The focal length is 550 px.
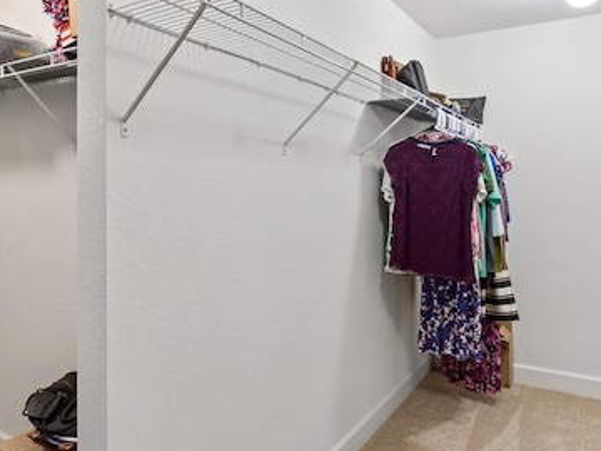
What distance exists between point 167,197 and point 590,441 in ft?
8.73

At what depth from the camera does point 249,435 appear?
186 cm

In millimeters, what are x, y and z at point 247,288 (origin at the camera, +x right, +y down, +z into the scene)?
(-182, 211, 1845)

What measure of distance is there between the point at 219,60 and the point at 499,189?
6.22 feet

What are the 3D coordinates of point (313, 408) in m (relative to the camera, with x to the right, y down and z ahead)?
(0.04, 0.76, 2.29)

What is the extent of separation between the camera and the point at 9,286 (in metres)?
2.42

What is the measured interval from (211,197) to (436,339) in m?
1.87

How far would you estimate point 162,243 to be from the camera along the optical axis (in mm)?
1474

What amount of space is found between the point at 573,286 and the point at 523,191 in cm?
68

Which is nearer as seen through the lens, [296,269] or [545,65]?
[296,269]

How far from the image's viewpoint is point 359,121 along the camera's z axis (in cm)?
275

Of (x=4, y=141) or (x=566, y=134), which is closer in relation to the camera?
(x=4, y=141)

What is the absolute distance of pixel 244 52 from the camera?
1.84m

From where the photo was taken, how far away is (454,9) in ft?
11.2

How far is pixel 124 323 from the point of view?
1358 mm

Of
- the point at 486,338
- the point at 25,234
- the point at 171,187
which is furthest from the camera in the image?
the point at 486,338

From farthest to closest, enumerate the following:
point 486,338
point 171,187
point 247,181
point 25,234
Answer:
point 486,338 > point 25,234 > point 247,181 > point 171,187

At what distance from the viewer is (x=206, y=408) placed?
165cm

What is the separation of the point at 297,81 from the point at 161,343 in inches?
46.5

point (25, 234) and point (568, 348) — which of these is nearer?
point (25, 234)

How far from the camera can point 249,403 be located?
1.86 meters

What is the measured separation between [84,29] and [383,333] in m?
2.26

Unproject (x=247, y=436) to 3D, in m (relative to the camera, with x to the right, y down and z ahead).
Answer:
(-0.18, 0.72, 1.85)
